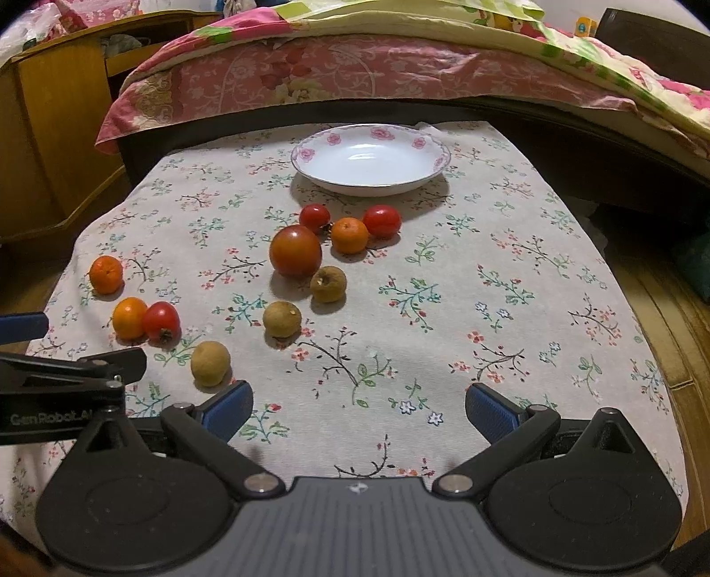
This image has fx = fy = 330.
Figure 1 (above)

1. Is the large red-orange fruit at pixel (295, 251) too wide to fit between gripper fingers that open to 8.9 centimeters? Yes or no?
no
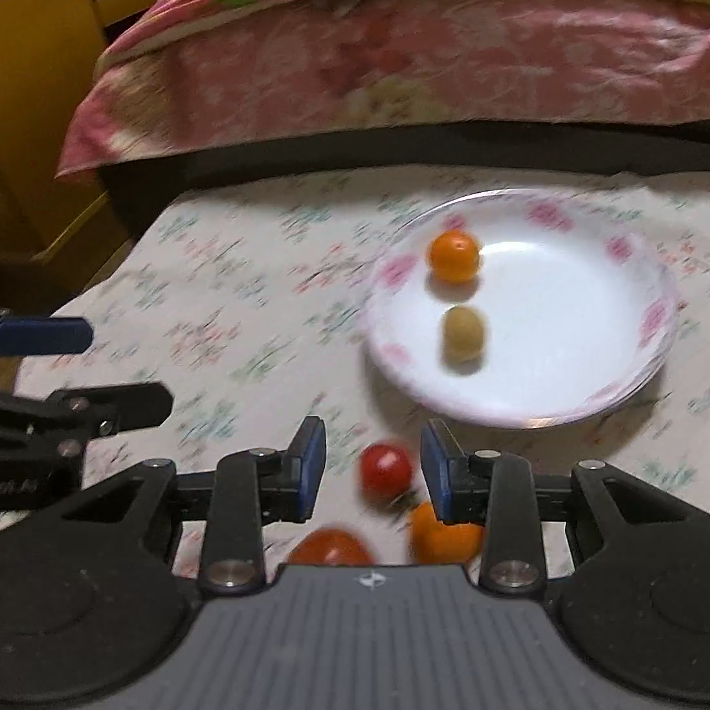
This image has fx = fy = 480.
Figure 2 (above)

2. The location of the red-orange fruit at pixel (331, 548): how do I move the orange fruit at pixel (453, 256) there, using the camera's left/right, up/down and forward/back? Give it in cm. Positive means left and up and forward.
+6.5, -12.8, -11.0
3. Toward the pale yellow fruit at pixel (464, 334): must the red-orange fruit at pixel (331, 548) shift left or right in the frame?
right
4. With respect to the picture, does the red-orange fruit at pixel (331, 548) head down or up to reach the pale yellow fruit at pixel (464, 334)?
up
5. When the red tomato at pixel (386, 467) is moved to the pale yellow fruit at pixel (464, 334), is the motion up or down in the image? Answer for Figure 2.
up
